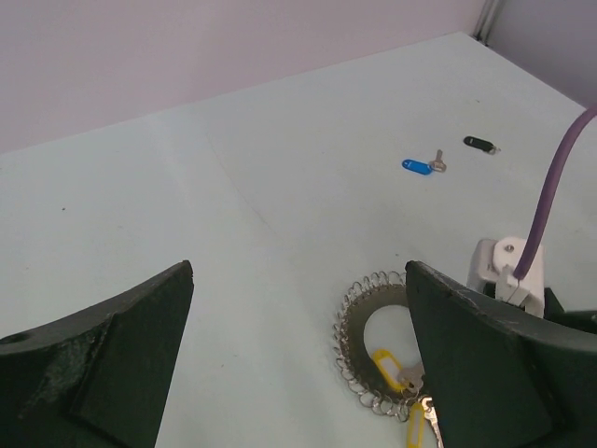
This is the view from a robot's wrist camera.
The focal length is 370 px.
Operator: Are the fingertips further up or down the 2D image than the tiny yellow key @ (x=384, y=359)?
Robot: Up
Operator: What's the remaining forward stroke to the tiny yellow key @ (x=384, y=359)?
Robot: 5.8 centimeters
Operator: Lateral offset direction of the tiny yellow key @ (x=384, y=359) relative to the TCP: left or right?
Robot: Right
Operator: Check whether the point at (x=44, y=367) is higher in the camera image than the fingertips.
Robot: No
